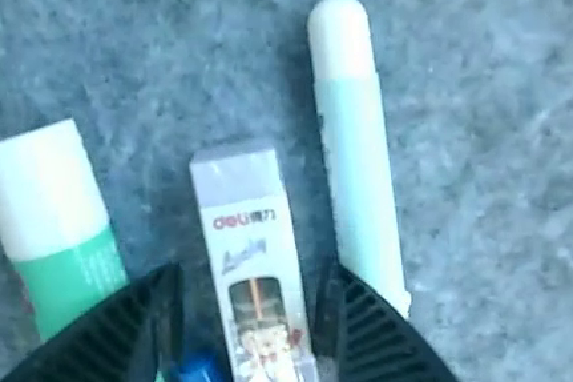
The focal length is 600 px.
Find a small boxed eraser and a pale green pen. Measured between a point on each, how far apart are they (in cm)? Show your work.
Small boxed eraser: pixel (255, 284), depth ≈ 11.0 cm
Pale green pen: pixel (355, 156), depth ≈ 11.1 cm
Difference in the image plane ≈ 3.0 cm
Depth difference = 11.1 - 11.0 = 0.1 cm
Distance = √(difference in the image plane² + depth difference²) = √(3.0² + 0.1²) = 3.0 cm
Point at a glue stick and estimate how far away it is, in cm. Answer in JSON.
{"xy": [59, 224], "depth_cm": 10.4}
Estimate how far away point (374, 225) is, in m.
0.114
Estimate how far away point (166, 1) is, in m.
0.113
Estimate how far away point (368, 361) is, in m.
0.094
